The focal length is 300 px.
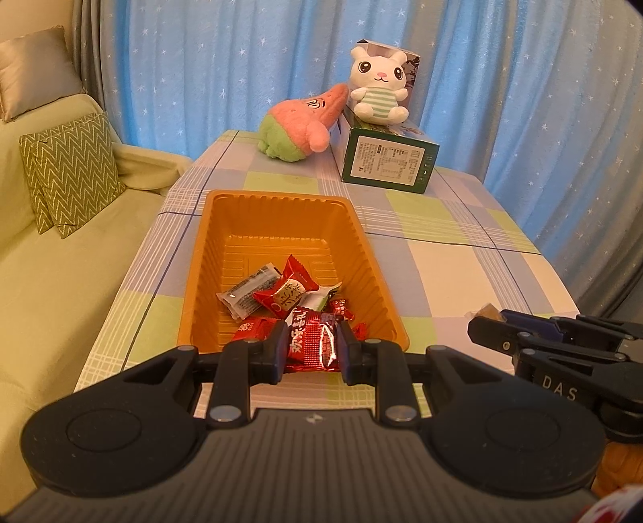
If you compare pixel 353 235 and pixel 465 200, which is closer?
pixel 353 235

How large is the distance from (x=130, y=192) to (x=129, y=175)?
7.8 centimetres

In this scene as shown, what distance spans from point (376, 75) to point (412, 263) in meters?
0.394

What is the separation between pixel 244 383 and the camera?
74 mm

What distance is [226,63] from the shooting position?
2.862ft

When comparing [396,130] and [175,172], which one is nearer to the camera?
[396,130]

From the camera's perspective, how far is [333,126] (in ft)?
2.545

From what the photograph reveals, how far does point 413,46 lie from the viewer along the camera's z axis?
661 millimetres

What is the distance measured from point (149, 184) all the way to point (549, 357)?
129.3 centimetres

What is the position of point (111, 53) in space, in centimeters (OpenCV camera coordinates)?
(-88.0, -87.1, 85.1)

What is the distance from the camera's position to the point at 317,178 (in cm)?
63.5

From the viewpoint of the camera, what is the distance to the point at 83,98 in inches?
34.64

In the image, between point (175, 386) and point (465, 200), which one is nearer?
point (175, 386)

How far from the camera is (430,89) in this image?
77.1 cm

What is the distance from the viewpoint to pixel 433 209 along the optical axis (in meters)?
0.619

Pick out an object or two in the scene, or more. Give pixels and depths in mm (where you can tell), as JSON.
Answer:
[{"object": "checked table", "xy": [462, 261], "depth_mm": 495}, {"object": "sofa", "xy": [60, 281], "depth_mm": 677}, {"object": "orange tray", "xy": [225, 225], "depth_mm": 432}, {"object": "red packet", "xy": [311, 342]}]

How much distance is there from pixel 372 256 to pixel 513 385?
0.306 m

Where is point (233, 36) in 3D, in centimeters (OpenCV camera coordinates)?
(-27.3, -74.1, 79.6)
